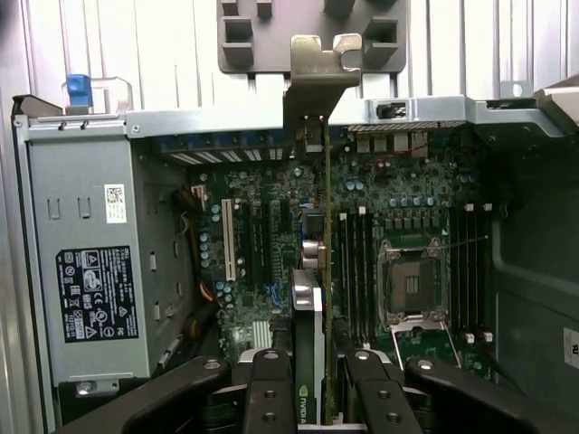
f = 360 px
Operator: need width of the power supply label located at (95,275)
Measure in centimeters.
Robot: 4.9 cm
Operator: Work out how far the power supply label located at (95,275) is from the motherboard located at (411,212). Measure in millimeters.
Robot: 308 mm
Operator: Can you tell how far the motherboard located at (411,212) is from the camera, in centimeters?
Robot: 39.0 cm
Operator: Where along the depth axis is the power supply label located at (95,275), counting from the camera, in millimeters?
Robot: 238 mm
